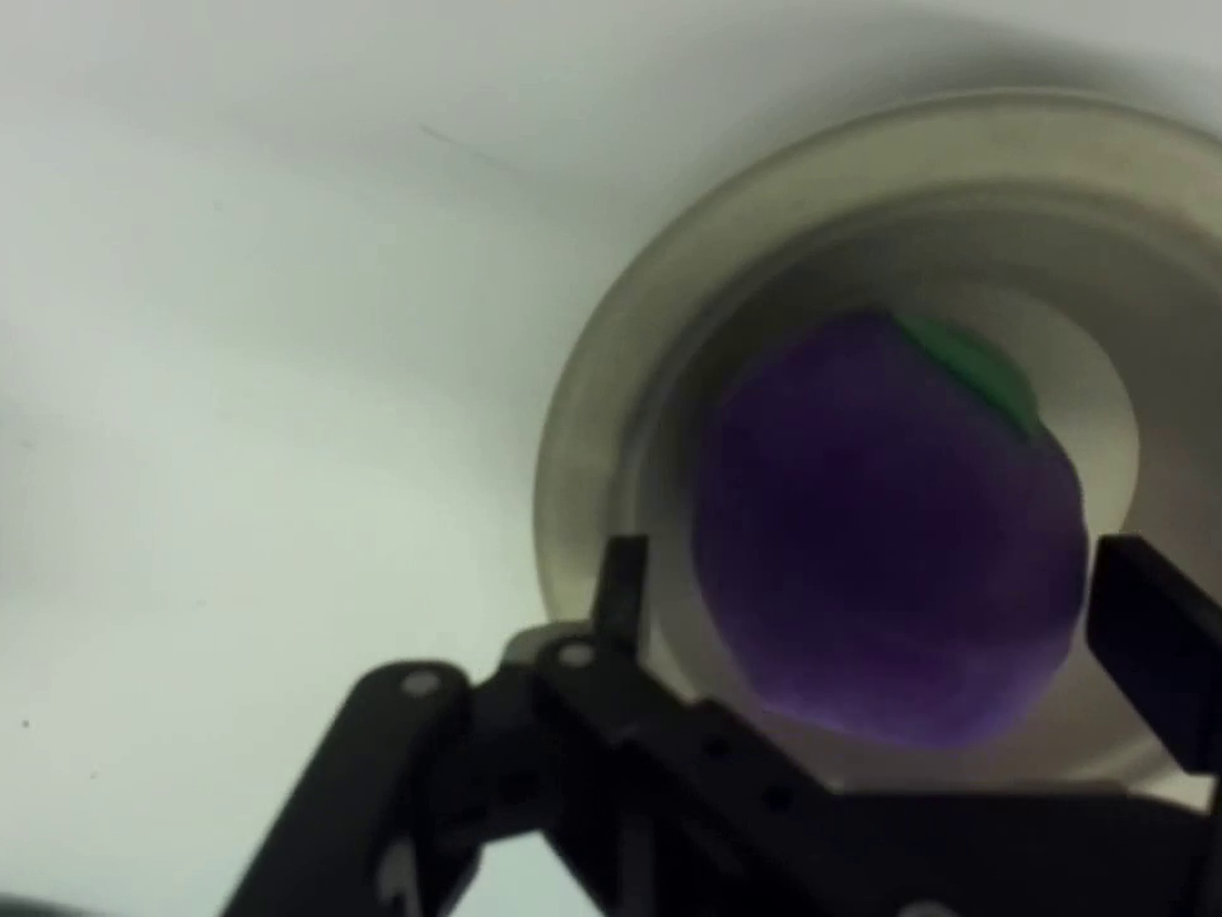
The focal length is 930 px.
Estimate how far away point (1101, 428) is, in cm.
20.1
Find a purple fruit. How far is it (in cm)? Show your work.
Pixel: (892, 539)
Endpoints: (713, 425), (1050, 676)
Span in the image = sqrt((1050 - 713)^2 + (676 - 425)^2) = 420 px
Real span ≈ 7.0 cm
Distance from the camera = focal length * real span / span in the image = 930 * 7.0 / 420 = 15.5 cm
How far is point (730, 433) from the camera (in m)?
0.162
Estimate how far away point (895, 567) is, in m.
0.149
